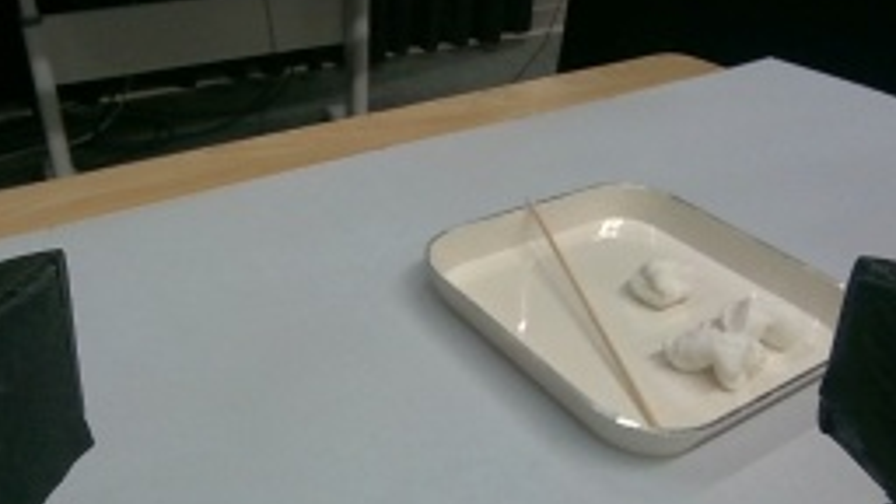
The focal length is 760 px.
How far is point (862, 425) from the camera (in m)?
0.079
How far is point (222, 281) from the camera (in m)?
0.355
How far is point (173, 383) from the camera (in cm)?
29.6
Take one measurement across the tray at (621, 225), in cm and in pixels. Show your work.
True size ≈ 15.5 cm
Edge pixels: (464, 226), (787, 394)
Apparent size = √((787 − 464)² + (394 − 226)²) = 364 px
